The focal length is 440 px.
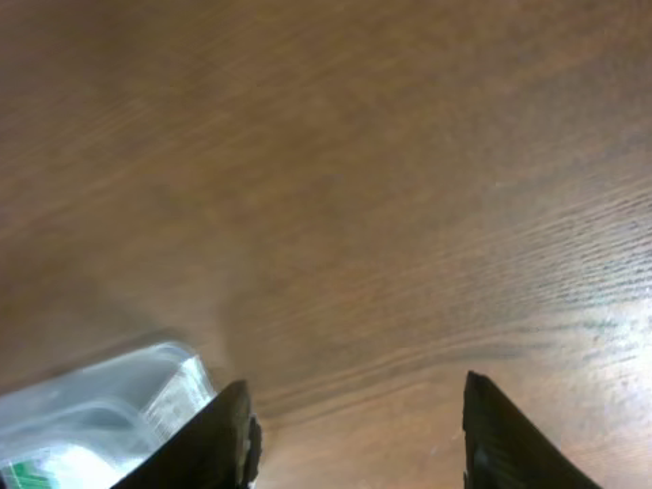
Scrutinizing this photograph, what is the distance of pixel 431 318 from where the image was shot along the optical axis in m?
0.237

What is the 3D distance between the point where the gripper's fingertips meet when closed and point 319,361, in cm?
16.5

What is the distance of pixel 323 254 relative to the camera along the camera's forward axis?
0.235 metres

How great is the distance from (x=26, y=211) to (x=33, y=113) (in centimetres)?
5.7

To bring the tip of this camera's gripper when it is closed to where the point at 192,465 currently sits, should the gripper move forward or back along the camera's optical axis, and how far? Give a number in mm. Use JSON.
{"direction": "back", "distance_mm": 33}

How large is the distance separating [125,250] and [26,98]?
9.4 centimetres

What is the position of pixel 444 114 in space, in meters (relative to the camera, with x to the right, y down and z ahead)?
(0.056, -0.061, 0.204)

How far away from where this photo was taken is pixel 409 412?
258 mm

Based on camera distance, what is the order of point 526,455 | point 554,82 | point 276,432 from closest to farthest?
point 526,455
point 554,82
point 276,432

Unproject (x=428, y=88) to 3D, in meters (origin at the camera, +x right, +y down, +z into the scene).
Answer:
(0.048, -0.072, 0.202)

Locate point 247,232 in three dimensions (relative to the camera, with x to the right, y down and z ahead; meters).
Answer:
(-0.042, -0.006, 0.238)

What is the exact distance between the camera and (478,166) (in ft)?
0.686

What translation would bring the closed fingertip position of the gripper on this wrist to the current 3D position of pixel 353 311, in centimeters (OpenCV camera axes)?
(1.3, 0.2, 14.8)

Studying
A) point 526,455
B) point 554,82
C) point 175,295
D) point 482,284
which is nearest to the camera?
point 526,455

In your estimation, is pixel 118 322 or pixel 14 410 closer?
pixel 118 322

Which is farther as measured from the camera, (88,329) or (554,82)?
(88,329)

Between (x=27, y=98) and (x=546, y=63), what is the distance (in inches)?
10.19

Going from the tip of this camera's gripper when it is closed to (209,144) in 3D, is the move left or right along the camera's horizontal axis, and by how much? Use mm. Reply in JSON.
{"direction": "left", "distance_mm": 62}

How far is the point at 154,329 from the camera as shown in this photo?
0.878ft

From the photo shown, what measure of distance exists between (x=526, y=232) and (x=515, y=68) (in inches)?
3.06

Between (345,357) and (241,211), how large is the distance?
101mm

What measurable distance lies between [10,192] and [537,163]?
28.4 centimetres

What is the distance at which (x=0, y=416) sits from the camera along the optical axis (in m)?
0.300

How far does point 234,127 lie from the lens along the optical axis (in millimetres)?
222

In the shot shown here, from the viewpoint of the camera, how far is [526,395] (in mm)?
242

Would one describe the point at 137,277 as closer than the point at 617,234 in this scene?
No

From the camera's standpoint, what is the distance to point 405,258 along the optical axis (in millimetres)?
229
